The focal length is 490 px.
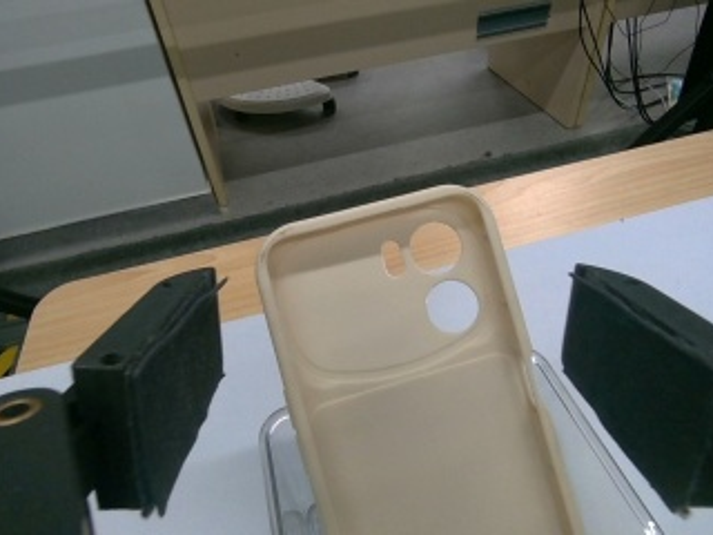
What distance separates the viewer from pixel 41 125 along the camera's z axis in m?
1.123

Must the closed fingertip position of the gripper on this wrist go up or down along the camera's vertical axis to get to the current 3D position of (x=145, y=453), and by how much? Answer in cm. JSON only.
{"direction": "down", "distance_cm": 2.0}

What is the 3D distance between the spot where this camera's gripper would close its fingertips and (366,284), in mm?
54

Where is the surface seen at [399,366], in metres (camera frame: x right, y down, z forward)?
(0.015, 0.034, 0.165)

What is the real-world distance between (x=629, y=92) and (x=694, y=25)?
0.235 metres

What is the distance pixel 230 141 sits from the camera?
1.707 meters

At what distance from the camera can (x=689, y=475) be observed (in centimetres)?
7.0

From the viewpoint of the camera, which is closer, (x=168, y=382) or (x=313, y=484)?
(x=168, y=382)

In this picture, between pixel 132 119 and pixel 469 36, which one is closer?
pixel 132 119

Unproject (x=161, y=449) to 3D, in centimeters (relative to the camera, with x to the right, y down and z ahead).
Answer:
(-3.0, 2.8, 7.4)

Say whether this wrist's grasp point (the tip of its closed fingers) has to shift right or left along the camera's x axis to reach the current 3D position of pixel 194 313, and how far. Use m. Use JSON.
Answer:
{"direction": "left", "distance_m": 0.036}

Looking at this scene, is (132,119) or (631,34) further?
(631,34)

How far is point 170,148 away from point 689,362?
52.43 inches

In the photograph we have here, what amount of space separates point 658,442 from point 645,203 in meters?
0.350

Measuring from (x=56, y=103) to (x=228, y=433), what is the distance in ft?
3.829

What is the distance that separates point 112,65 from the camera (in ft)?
3.541

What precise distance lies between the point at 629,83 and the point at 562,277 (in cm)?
161.2

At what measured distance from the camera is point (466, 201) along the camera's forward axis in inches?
6.41

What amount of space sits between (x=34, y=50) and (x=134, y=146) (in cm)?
28.6

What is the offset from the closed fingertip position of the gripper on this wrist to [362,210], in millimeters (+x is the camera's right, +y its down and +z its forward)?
(-5, -26, 47)

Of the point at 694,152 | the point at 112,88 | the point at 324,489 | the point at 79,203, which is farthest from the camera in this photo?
the point at 79,203

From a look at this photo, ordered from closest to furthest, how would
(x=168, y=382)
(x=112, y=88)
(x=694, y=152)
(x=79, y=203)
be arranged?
(x=168, y=382) < (x=694, y=152) < (x=112, y=88) < (x=79, y=203)

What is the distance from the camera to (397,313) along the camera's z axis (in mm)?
167

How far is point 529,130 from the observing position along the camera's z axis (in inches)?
63.01

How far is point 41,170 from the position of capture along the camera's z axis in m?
1.191

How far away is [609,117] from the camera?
5.333 ft

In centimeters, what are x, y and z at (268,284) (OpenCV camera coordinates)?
(-2.9, 0.5, 15.6)
